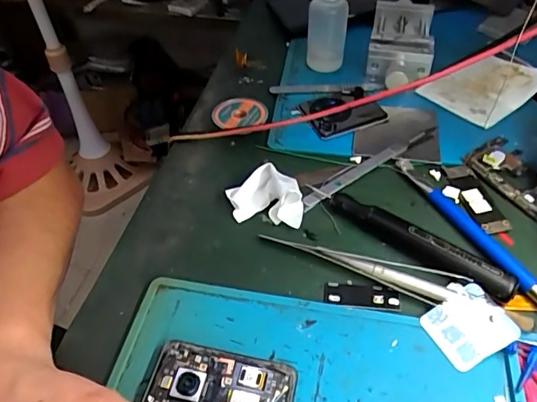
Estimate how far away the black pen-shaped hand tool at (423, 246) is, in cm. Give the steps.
Edges: (329, 199), (516, 292)
Real size across the line of sight ≈ 13.2 cm
Size in the image = sqrt((516 - 329)^2 + (292 - 199)^2) = 209 px
Focal length ≈ 470 px
Depth = focal length * real size / size in the image = 470 * 13.2 / 209 = 29.7 cm
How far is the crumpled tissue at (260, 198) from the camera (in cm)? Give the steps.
Edges: (225, 194), (302, 194)
Real size across the line of sight ≈ 5.4 cm
Size in the image = 302 - 225 = 77 px
Depth = focal length * real size / size in the image = 470 * 5.4 / 77 = 33.0 cm
